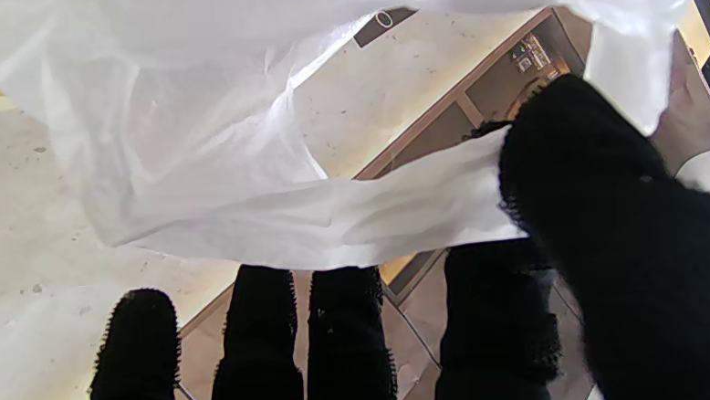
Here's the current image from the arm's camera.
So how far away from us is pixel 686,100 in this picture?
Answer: 111.1 cm
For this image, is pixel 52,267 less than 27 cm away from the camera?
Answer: no
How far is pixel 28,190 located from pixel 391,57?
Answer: 48.3 cm
